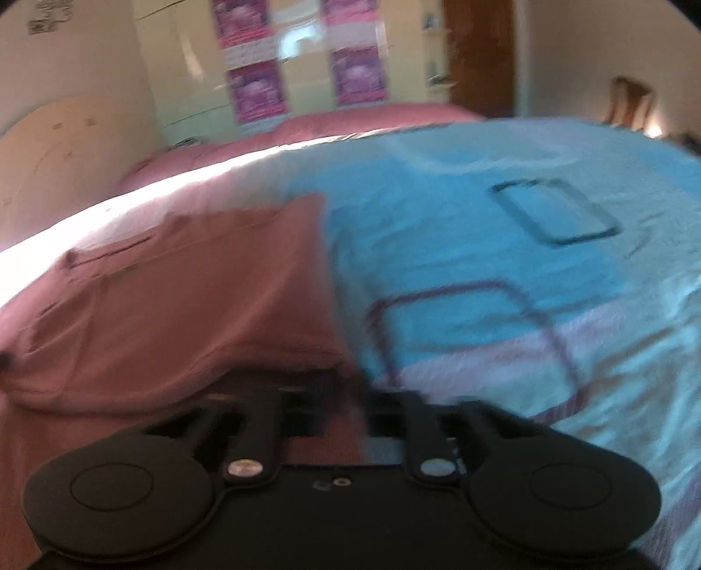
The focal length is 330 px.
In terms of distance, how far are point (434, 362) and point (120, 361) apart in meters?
0.224

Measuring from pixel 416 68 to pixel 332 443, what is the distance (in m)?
2.852

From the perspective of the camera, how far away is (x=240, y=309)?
0.221 meters

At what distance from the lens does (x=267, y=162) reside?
17.14 inches

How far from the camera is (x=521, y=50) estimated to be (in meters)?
2.238

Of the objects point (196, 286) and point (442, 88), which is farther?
point (442, 88)

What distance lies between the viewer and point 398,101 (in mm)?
2298

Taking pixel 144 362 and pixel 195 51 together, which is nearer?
pixel 144 362

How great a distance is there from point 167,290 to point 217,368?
13.8 cm

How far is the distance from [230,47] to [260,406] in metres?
2.707

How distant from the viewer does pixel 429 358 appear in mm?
178

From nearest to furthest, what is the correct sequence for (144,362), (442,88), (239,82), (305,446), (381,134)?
(305,446), (144,362), (381,134), (239,82), (442,88)

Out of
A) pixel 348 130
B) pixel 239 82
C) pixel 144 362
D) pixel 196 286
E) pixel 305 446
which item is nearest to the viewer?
pixel 305 446

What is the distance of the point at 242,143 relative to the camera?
168.1cm

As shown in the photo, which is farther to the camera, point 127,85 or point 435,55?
point 435,55

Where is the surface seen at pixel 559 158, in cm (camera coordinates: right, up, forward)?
(29.0, 19.7, 34.5)

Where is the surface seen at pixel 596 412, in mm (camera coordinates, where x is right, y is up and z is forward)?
(135, -59, 131)

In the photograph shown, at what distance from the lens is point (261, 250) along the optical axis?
272mm

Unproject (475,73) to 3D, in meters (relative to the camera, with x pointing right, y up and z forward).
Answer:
(1.259, 2.246, 2.439)

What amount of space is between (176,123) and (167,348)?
2.684 metres

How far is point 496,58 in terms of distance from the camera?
2.324 metres

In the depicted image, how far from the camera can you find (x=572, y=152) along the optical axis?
362 millimetres

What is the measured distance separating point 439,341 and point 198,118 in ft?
8.915
